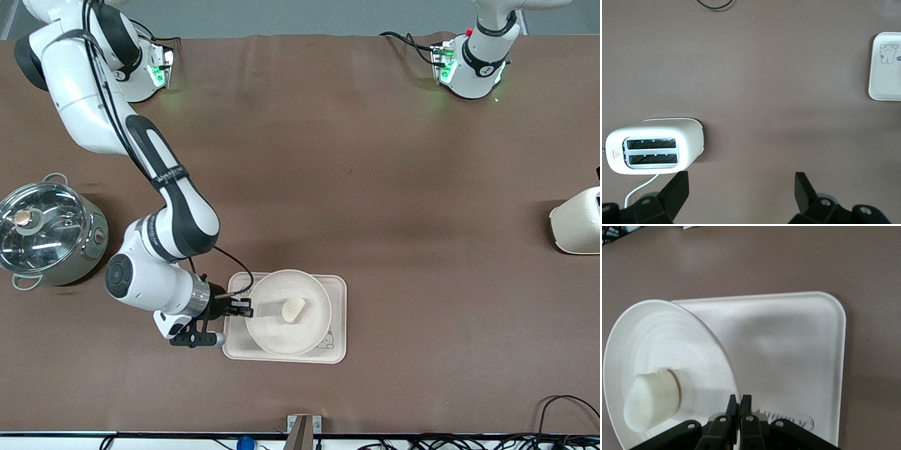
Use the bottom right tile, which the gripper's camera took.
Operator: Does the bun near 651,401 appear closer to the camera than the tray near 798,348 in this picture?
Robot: yes
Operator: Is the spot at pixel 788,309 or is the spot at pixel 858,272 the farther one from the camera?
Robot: The spot at pixel 788,309, I'd say.
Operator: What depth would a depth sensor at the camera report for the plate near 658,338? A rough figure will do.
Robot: 21 centimetres from the camera.
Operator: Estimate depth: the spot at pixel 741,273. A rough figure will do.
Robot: Looks like 26 centimetres.
